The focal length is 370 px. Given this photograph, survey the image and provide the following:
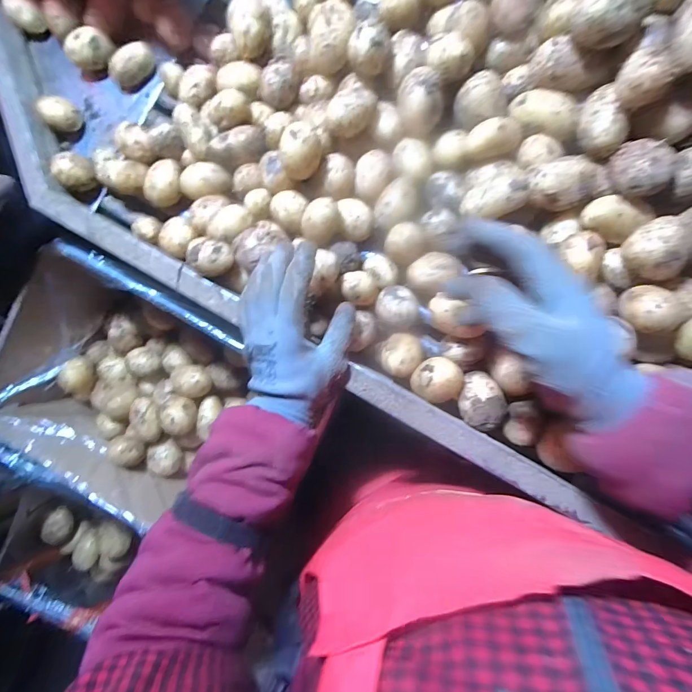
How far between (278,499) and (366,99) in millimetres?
396

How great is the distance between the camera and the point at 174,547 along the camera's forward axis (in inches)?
11.20

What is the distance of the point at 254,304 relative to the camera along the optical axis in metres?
0.342

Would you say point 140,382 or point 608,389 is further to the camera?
point 140,382

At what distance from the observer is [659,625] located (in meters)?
0.147

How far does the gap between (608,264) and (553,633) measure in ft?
1.094

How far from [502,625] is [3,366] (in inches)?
23.96

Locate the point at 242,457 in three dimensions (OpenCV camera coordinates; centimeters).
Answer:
(-8.5, 9.2, 30.3)

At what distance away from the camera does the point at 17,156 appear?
0.436 meters

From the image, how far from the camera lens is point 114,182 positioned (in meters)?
0.428

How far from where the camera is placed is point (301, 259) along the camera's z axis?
31.6cm

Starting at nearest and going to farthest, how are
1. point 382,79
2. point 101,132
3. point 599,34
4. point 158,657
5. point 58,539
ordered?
1. point 158,657
2. point 599,34
3. point 382,79
4. point 101,132
5. point 58,539

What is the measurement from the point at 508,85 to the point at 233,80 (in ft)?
1.025

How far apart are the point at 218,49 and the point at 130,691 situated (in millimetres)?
587

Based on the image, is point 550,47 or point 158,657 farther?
point 550,47

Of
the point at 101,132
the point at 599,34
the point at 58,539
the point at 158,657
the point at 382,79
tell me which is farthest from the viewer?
the point at 58,539

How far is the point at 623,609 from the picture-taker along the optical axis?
0.156m

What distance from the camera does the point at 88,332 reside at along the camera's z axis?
20.98 inches

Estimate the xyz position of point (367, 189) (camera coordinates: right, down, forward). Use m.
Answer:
(0.024, -0.173, 0.405)

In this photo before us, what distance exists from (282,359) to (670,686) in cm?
28.3

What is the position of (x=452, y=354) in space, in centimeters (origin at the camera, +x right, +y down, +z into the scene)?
(10.9, 0.8, 37.4)

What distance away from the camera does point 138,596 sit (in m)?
0.272
